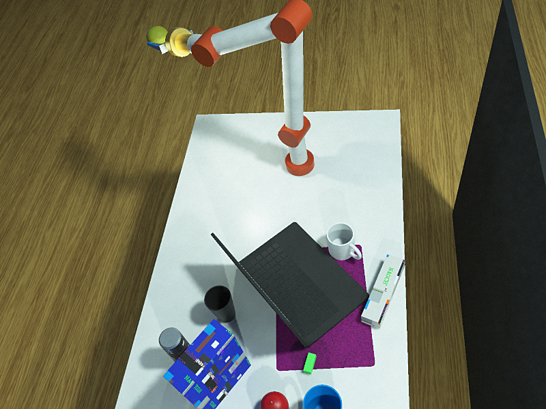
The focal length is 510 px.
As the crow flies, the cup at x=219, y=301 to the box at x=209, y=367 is 0.27 metres.
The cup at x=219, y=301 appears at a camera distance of 1.32 metres.
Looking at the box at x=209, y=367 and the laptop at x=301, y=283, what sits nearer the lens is the box.
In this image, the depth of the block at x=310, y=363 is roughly 1.21 metres.
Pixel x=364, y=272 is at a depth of 1.35 metres.
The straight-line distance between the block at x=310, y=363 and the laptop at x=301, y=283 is 0.21 metres.
